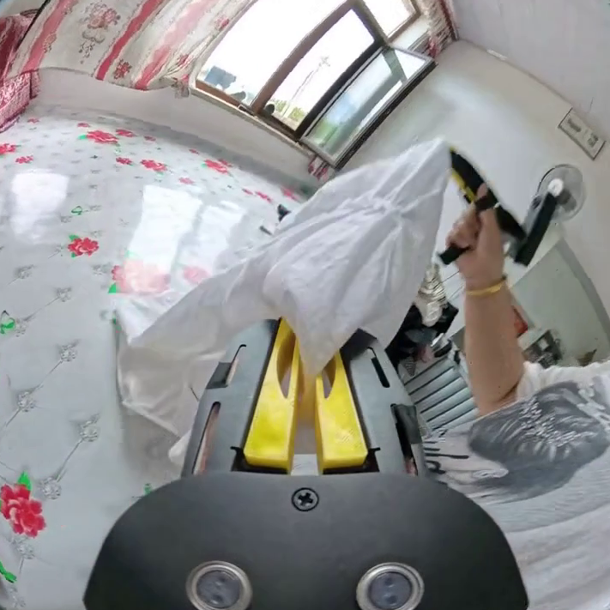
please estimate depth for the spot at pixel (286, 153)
1.92 metres
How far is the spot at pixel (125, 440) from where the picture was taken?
0.28 metres
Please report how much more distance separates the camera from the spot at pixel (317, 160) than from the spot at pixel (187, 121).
0.86 metres
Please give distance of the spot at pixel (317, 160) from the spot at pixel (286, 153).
0.36 metres
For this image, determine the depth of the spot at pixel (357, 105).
1.80 metres
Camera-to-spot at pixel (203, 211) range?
0.91 metres
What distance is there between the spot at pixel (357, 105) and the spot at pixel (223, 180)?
1.58 metres
